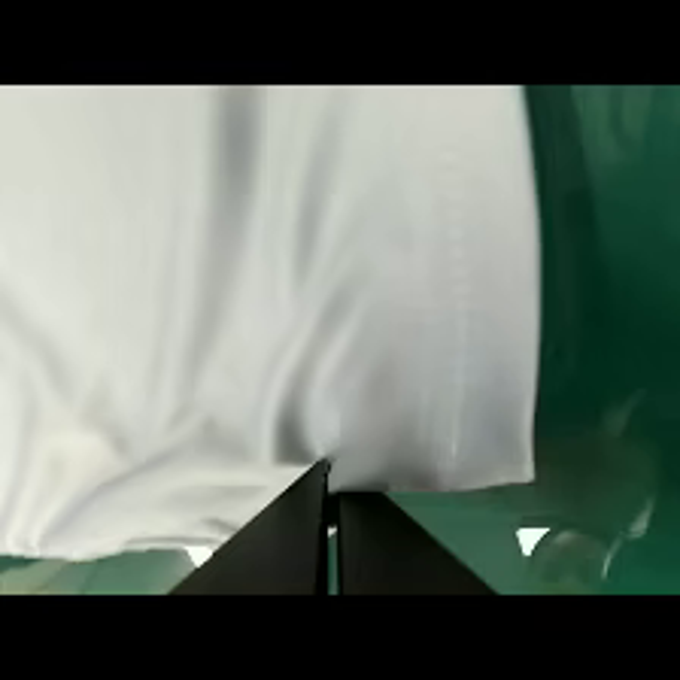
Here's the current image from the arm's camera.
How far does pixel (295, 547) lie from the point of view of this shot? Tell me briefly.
Depth: 0.119 m.
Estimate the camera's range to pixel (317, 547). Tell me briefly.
The depth is 0.119 m.
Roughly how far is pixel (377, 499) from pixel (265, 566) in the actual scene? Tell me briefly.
roughly 0.039 m
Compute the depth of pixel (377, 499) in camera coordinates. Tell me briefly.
Looks like 0.144 m.
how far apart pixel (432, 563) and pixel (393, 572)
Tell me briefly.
My estimate is 0.007 m.
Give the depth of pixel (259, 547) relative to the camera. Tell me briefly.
Its depth is about 0.118 m.
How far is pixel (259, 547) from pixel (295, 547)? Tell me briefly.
It's about 0.006 m.
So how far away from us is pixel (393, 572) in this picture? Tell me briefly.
Its depth is about 0.114 m.
